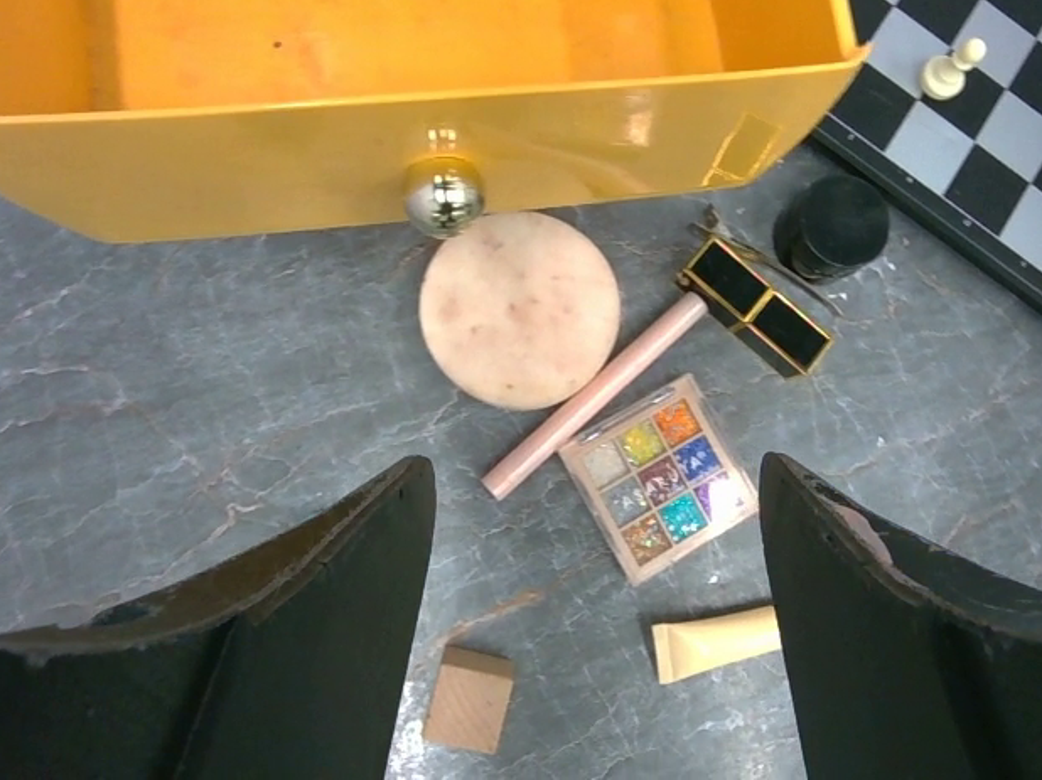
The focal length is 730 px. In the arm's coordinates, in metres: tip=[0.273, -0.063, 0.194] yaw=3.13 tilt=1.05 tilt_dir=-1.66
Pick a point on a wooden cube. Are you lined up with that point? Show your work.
Wooden cube: pixel (469, 699)
Going straight down, the gripper lands at: (543, 484)
Gap right in the picture: about -0.029 m
Gap up in the picture: about -0.084 m
Picture right, in the arm's axes = (cos(yaw), sin(yaw)) = (cos(3.13), sin(3.13)) = (-1.000, 0.012)
Picture up, in the arm's axes = (-sin(yaw), cos(yaw)) = (-0.012, -1.000)
Move = gap right * picture right + gap up * picture up = -0.029 * (-1.000, 0.012) + (-0.084) * (-0.012, -1.000) = (0.030, 0.084) m
Goal = tip + move = (0.273, -0.063) + (0.030, 0.084) = (0.303, 0.021) m
Length of the move = sqrt(0.030^2 + 0.084^2) = 0.089 m
Lined up (within 0.02 m)? 0.089 >= 0.02, so no
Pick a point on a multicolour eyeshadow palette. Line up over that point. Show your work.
Multicolour eyeshadow palette: pixel (660, 475)
Going straight down, the gripper lands at: (543, 484)
Gap right in the picture: about 0.053 m
Gap up in the picture: about 0.004 m
Picture right, in the arm's axes = (cos(yaw), sin(yaw)) = (cos(3.13), sin(3.13)) = (-1.000, 0.012)
Picture up, in the arm's axes = (-sin(yaw), cos(yaw)) = (-0.012, -1.000)
Move = gap right * picture right + gap up * picture up = 0.053 * (-1.000, 0.012) + 0.004 * (-0.012, -1.000) = (-0.053, -0.003) m
Goal = tip + move = (0.273, -0.063) + (-0.053, -0.003) = (0.220, -0.066) m
Length of the move = sqrt((-0.053)^2 + (-0.003)^2) = 0.053 m
Lined up before the move (within 0.02 m)? 0.053 >= 0.02, so no
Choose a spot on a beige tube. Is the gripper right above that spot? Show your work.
Beige tube: pixel (712, 642)
Going straight down, the gripper lands at: (543, 484)
Gap right in the picture: about 0.074 m
Gap up in the picture: about -0.069 m
Picture right, in the arm's axes = (cos(yaw), sin(yaw)) = (cos(3.13), sin(3.13)) = (-1.000, 0.012)
Picture up, in the arm's axes = (-sin(yaw), cos(yaw)) = (-0.012, -1.000)
Move = gap right * picture right + gap up * picture up = 0.074 * (-1.000, 0.012) + (-0.069) * (-0.012, -1.000) = (-0.073, 0.070) m
Goal = tip + move = (0.273, -0.063) + (-0.073, 0.070) = (0.200, 0.007) m
Length of the move = sqrt((-0.073)^2 + 0.070^2) = 0.101 m
Lined up (within 0.02 m)? 0.101 >= 0.02, so no
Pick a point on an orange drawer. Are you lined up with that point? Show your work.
Orange drawer: pixel (349, 140)
Going straight down, the gripper lands at: (543, 484)
Gap right in the picture: about -0.057 m
Gap up in the picture: about 0.080 m
Picture right, in the arm's axes = (cos(yaw), sin(yaw)) = (cos(3.13), sin(3.13)) = (-1.000, 0.012)
Picture up, in the arm's axes = (-sin(yaw), cos(yaw)) = (-0.012, -1.000)
Move = gap right * picture right + gap up * picture up = -0.057 * (-1.000, 0.012) + 0.080 * (-0.012, -1.000) = (0.056, -0.081) m
Goal = tip + move = (0.273, -0.063) + (0.056, -0.081) = (0.329, -0.144) m
Length of the move = sqrt(0.056^2 + (-0.081)^2) = 0.098 m
Lined up (within 0.02 m)? 0.098 >= 0.02, so no
